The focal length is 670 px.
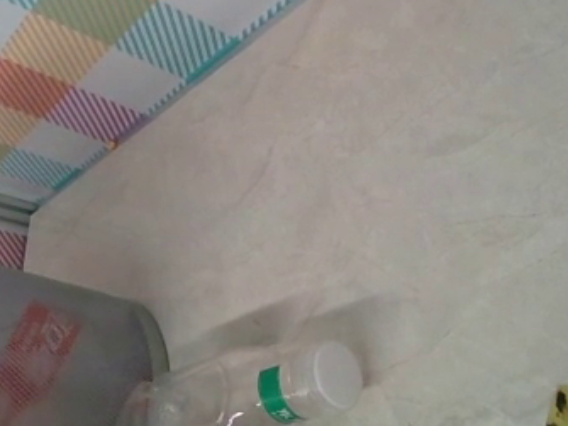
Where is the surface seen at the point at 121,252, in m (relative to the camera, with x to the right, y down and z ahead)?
(-0.172, 0.041, 0.694)

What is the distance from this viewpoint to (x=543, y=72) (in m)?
0.363

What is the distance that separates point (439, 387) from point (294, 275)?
14.2cm

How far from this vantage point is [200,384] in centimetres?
46.0

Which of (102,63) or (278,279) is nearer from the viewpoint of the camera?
(278,279)

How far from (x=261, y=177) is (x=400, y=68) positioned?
0.147m

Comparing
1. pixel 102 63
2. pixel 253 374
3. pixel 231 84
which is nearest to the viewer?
pixel 253 374

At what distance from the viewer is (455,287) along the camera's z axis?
374mm

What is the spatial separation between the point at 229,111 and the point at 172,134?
100 millimetres

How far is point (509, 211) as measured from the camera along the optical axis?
36.1 cm

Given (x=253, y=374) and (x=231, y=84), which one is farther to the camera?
(x=231, y=84)

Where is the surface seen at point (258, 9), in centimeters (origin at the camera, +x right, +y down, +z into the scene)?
(-2.4, -18.8, 60.4)

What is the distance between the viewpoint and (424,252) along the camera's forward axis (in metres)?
0.396

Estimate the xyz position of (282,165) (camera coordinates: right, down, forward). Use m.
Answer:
(-0.002, -0.037, 0.519)

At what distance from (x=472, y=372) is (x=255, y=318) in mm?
186

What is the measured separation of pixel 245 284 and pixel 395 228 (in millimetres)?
148

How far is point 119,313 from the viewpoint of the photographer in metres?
0.588

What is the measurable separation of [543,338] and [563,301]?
0.020 m

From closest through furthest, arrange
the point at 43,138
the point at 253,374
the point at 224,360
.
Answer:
1. the point at 253,374
2. the point at 224,360
3. the point at 43,138

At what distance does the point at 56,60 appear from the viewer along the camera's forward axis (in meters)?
0.663

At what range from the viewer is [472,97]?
396 millimetres

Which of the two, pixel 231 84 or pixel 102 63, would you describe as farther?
pixel 102 63

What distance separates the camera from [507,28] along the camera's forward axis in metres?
0.387
